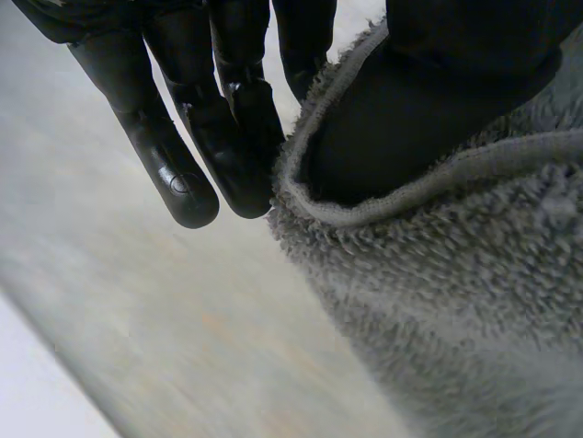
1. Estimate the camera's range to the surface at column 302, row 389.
52.2 cm
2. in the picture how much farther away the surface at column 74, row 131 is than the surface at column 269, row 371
22.0 cm
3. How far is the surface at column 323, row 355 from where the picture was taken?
52.9 cm
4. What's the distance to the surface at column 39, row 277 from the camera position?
68.0 cm
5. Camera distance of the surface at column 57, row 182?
73.1 cm
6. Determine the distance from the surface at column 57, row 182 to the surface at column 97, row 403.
43.4 cm
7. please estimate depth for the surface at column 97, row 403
58.6 cm
